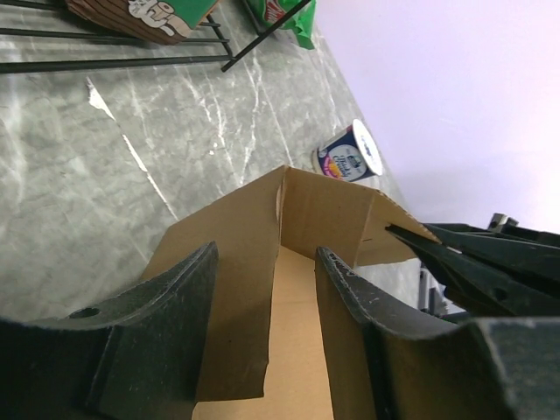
- In this picture, how far from the camera is the point at (177, 172)?
- approx. 234 mm
- Can you measure the point at (486, 210) to the point at (52, 101)?
- approx. 808 mm
- Depth check: is the point at (394, 220) in front of the point at (371, 90) from the camera's point of view? (Y/N)
- Y
- Depth order question: does the point at (52, 101) come after the point at (486, 210) going away from the camera? (Y/N)
- N
- What's the front-to-back distance from the point at (213, 72) to the point at (409, 290), relative to the camera?
- approx. 245 mm
- Based on this photo, what's the distance between the point at (371, 90) and the point at (213, 72)?
- approx. 507 mm
